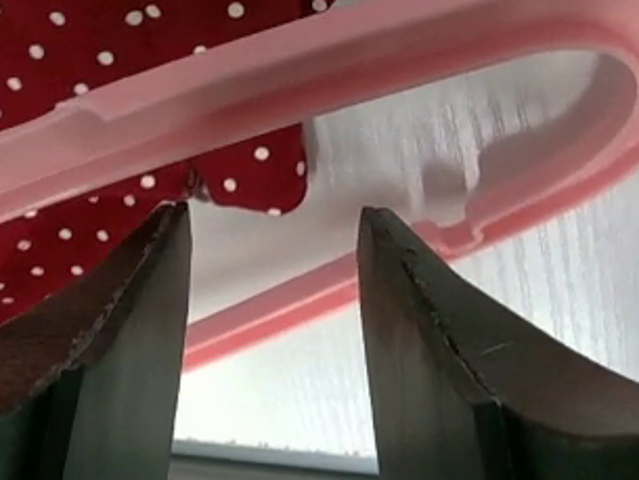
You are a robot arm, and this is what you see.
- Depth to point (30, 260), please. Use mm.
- 235 mm
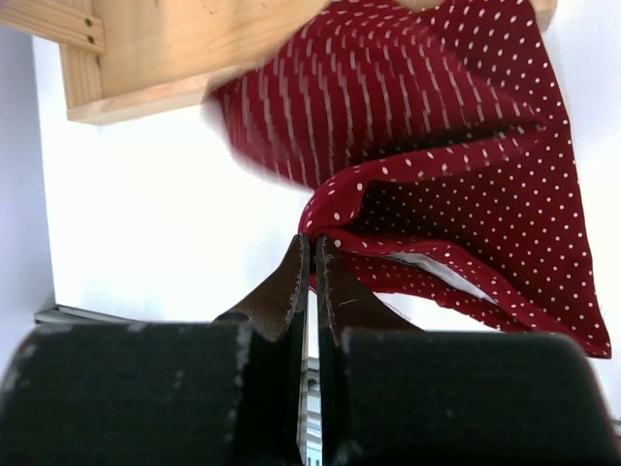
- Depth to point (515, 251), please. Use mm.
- 361 mm
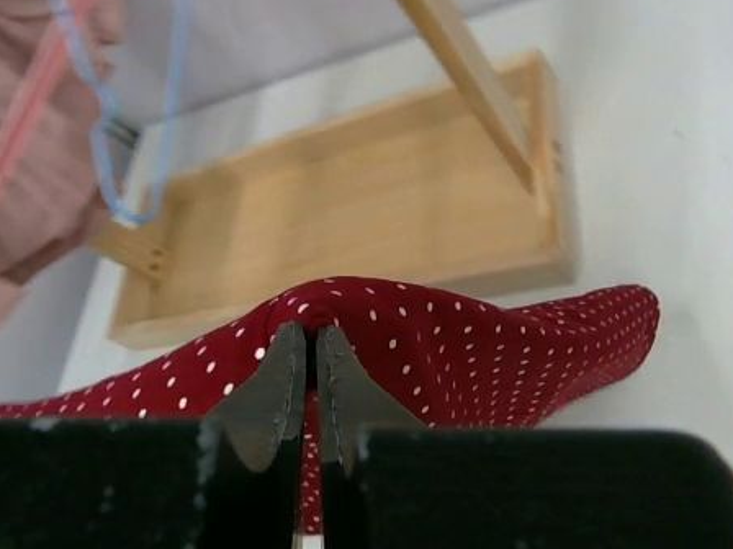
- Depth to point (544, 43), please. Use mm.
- 720 mm
